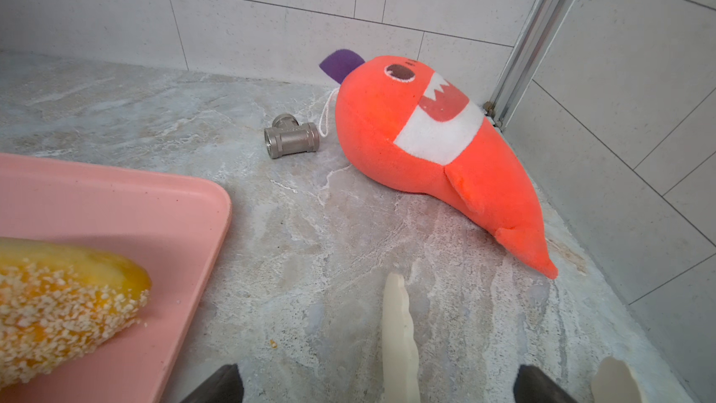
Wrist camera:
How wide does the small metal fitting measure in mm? 48 millimeters
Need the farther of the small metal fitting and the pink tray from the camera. the small metal fitting
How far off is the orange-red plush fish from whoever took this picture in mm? 201 millimeters
